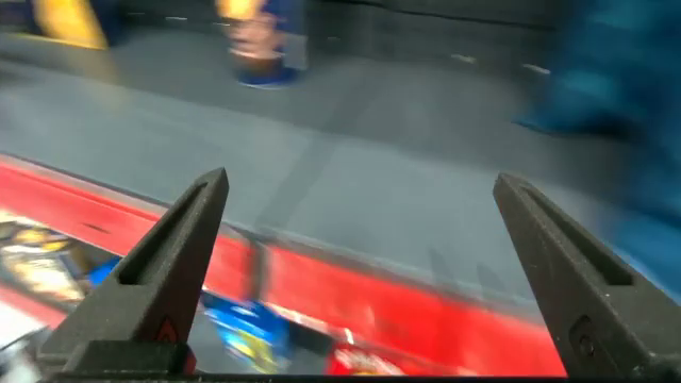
> Does the spot at pixel (93, 70) lie farther from the camera than the spot at pixel (462, 179)? Answer in JSON.
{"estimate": true}
> Estimate the true distance between the spot at pixel (93, 70) and the spot at pixel (462, 179). Use centimetres. Answer in JSON.
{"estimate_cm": 42.5}
> Is it the spot at pixel (495, 61) or the spot at pixel (645, 213) that's farther from the camera? Answer in JSON.
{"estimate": "spot at pixel (495, 61)"}
> Determine whether the spot at pixel (407, 228) is located at a distance greater than 10 centimetres from the camera. Answer in JSON.
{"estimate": true}
> Please compare the spot at pixel (236, 128) and the spot at pixel (475, 253) and say which is nearer to the camera. Answer in JSON.
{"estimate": "spot at pixel (475, 253)"}
> In the actual world, the spot at pixel (495, 61) is how far from the spot at pixel (645, 213) in centimetres? Answer in JSON.
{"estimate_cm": 25.4}
